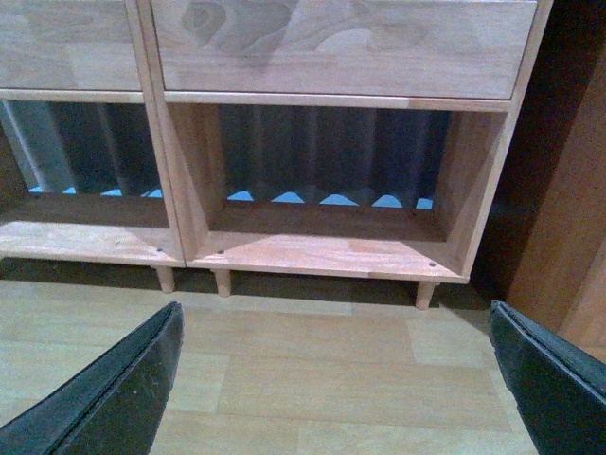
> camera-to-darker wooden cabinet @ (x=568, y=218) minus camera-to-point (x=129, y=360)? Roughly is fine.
56 cm
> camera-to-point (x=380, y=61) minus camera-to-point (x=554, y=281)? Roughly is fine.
-12 cm
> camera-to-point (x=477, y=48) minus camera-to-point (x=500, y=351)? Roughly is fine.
44 cm
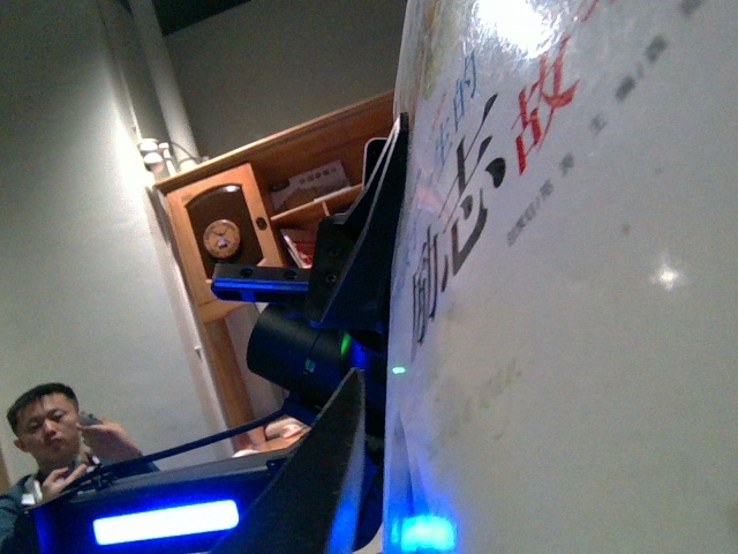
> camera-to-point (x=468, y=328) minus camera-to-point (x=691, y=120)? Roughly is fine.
5 cm
